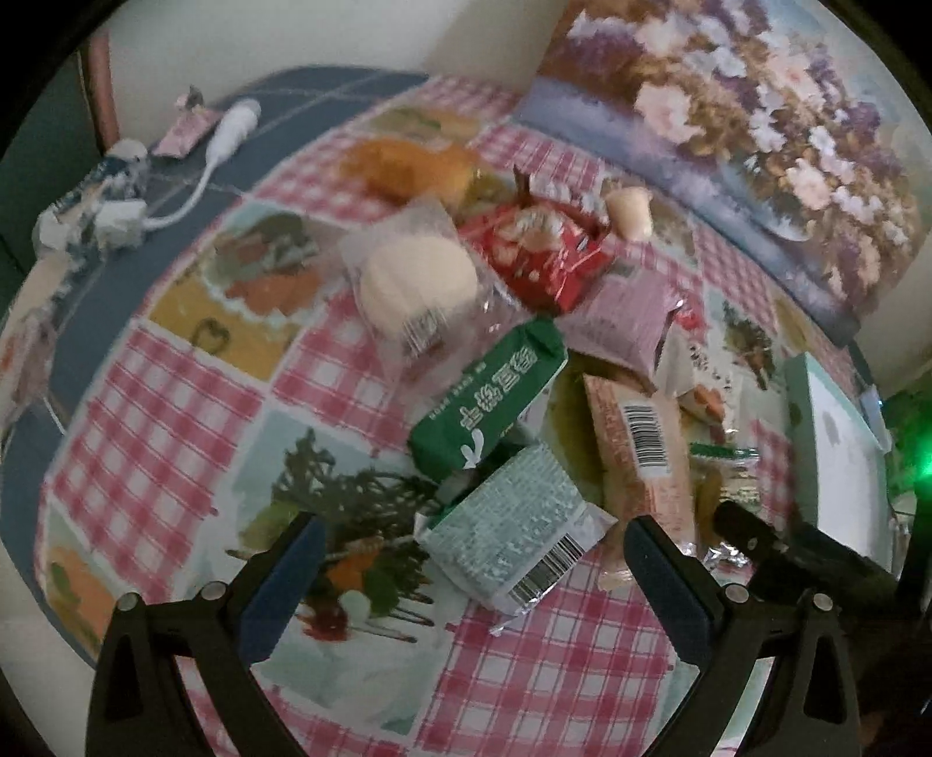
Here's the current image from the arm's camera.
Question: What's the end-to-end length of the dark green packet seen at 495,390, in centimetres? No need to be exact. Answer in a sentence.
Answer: The longest measurement of the dark green packet seen at 495,390 is around 8cm.

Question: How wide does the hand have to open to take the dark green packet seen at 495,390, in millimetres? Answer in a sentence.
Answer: The dark green packet seen at 495,390 is approximately 26mm in width.

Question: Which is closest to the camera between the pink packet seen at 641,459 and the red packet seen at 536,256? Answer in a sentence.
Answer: Comparing the pink packet seen at 641,459 with the red packet seen at 536,256, the nearer to the camera is the pink packet.

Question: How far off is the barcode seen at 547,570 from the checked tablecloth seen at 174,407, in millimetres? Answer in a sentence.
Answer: The distance of the checked tablecloth seen at 174,407 from the barcode seen at 547,570 is about 197mm.

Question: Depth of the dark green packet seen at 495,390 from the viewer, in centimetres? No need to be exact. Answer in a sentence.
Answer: The range from the camera to the dark green packet seen at 495,390 is 13cm.

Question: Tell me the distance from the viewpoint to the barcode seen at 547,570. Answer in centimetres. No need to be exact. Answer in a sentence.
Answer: Looking through the camera, the barcode seen at 547,570 is about 13cm away.

